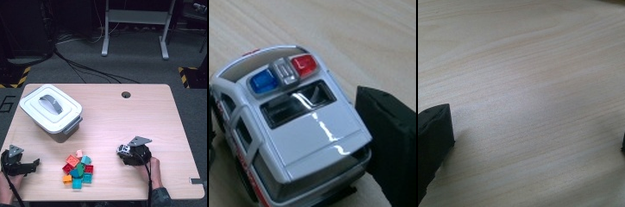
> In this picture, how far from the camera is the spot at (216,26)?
0.133m.
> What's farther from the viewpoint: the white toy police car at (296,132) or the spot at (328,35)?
The spot at (328,35).
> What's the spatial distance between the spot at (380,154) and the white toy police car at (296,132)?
0.024m.
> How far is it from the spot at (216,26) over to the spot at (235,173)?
0.075m.
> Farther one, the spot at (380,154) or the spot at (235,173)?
The spot at (235,173).
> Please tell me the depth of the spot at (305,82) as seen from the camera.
0.078m.
